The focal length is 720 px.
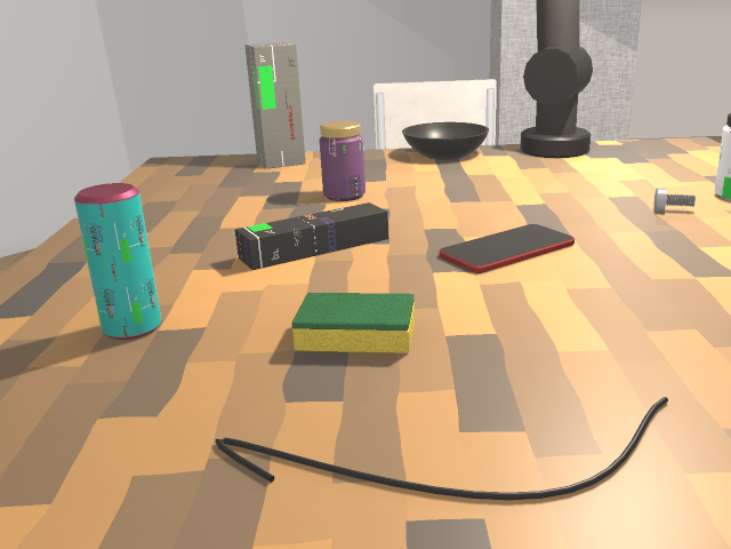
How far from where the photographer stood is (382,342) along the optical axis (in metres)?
0.605

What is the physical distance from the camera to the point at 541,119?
1244 millimetres

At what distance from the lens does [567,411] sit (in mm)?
515

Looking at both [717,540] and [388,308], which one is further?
[388,308]

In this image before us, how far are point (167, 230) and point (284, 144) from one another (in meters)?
0.355

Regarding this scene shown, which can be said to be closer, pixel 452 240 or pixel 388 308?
pixel 388 308

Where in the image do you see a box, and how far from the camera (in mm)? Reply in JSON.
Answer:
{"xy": [275, 104], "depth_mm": 1213}

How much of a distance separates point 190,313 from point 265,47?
623mm

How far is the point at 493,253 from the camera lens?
31.33 inches

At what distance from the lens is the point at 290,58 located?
3.925 ft

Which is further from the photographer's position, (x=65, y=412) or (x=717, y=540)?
(x=65, y=412)

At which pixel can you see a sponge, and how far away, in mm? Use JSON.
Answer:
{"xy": [354, 323], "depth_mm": 604}

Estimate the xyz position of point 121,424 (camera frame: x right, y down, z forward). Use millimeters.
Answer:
(-178, 110, 532)

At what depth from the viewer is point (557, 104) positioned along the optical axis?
1218 millimetres

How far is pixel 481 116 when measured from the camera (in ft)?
8.095

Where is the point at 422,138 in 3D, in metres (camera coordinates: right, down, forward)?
(0.096, -0.230, 1.211)

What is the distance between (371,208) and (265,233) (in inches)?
5.64

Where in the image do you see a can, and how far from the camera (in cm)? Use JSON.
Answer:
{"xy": [119, 260], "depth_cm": 62.9}

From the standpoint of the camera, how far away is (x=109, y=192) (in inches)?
24.47

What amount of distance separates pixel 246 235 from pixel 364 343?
0.259m
